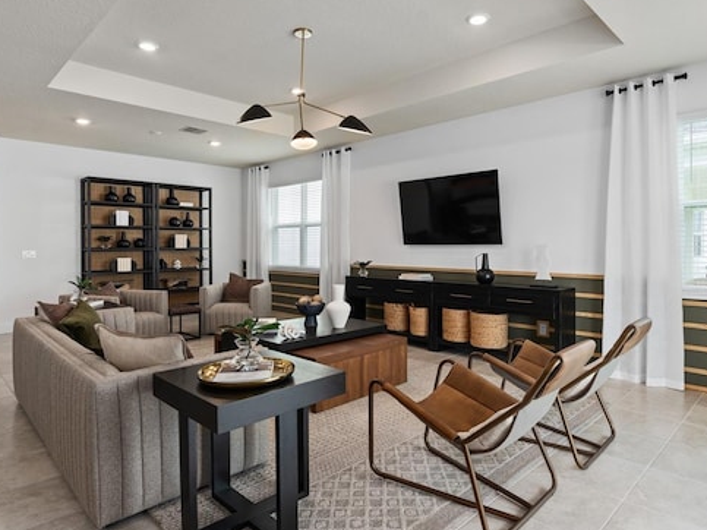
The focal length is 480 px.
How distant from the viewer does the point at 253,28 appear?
12.1 feet

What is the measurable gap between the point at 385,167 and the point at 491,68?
7.61ft

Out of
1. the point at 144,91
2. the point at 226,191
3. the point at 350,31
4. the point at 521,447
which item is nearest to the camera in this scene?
the point at 521,447

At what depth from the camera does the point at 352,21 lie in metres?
3.57

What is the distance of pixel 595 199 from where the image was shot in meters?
4.39

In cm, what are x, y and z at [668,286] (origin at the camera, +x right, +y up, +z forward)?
(259, -17, 382)

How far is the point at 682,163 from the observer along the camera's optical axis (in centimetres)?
388

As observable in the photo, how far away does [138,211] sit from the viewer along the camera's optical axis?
25.3 feet

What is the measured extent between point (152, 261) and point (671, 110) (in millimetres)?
6939

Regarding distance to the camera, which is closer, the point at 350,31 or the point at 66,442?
the point at 66,442

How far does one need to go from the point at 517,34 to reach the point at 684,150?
1710 millimetres

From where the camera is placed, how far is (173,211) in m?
8.09

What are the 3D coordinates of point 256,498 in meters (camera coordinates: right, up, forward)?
(-0.46, -1.13, 2.36)

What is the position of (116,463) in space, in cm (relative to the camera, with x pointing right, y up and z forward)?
(-101, -85, 211)

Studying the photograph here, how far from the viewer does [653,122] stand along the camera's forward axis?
3885 millimetres

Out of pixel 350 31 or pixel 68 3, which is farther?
pixel 350 31

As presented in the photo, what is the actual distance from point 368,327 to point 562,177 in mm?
2423

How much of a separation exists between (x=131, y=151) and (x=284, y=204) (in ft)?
7.96

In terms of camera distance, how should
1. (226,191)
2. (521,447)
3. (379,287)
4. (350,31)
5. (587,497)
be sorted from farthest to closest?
1. (226,191)
2. (379,287)
3. (350,31)
4. (521,447)
5. (587,497)

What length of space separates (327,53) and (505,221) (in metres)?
2.48

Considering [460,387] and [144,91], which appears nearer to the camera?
[460,387]

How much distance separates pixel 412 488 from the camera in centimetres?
238

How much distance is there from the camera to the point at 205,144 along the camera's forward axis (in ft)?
22.3
